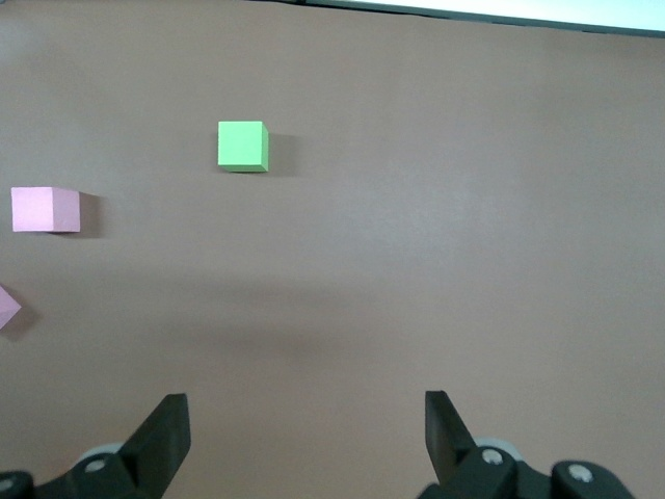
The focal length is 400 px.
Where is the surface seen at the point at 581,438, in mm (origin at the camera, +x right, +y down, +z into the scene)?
(374, 284, 605)

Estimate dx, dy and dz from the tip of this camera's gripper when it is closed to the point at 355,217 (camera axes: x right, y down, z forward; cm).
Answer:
(4.2, -11.0, 44.8)

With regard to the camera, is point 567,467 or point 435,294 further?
point 435,294

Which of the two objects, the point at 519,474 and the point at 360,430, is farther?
the point at 360,430

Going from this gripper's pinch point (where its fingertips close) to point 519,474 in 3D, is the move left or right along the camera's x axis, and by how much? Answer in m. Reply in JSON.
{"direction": "right", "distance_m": 0.057}

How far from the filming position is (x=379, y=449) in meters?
0.617

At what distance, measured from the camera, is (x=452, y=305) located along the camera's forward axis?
0.609m

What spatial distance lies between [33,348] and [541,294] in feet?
2.622

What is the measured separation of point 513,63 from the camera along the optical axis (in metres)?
0.598

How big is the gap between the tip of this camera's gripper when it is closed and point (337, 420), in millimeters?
498

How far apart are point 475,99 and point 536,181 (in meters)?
0.154

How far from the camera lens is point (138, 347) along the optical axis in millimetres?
629

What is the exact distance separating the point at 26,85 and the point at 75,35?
0.363 ft

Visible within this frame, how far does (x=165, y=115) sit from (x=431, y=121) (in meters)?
0.409

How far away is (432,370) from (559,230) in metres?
0.285

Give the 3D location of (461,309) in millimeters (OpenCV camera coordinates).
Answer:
(192, 88, 608)

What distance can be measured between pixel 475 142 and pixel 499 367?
1.120 feet

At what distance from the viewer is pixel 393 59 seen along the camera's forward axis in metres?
0.605

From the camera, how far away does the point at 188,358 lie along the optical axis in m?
0.626

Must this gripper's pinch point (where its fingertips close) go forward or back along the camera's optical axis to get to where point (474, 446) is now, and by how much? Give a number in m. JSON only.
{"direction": "back", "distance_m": 0.049}

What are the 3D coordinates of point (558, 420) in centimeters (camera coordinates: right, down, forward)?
(33.9, 25.7, 60.6)

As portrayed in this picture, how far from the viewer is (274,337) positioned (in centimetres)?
62.1

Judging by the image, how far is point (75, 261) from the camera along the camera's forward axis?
631mm

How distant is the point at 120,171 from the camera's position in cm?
62.5
